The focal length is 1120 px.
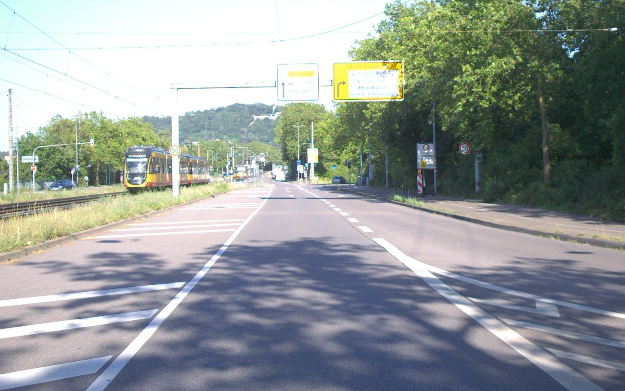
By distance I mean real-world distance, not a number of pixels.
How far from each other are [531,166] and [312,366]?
42.5 metres

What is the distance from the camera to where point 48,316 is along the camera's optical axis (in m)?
11.9

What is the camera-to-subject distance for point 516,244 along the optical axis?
80.2ft

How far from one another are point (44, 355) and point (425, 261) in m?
11.3

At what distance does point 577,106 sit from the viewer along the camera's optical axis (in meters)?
64.5

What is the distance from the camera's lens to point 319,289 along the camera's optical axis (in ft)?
48.8

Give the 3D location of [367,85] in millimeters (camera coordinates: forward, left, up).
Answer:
(57605, -2958, 5424)

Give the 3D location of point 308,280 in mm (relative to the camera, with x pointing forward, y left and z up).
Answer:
(16109, 26, -1267)

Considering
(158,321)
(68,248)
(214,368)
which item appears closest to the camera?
(214,368)

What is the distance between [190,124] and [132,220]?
86.5ft

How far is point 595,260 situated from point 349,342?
11.5 meters

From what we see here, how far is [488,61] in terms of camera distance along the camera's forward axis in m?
45.7

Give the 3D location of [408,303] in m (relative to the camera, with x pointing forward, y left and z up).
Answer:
(13.53, -1.19, -1.34)

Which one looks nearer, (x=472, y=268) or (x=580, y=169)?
(x=472, y=268)

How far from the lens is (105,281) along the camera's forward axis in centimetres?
1572

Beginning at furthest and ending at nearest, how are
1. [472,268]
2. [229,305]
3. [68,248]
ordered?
1. [68,248]
2. [472,268]
3. [229,305]

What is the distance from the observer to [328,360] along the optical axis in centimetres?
914

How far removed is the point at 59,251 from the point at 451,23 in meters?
37.5

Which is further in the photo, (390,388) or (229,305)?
(229,305)

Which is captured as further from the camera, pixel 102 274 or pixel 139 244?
pixel 139 244

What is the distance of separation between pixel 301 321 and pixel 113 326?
193 cm

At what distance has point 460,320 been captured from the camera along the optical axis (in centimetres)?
1177

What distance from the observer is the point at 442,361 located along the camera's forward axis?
913 cm
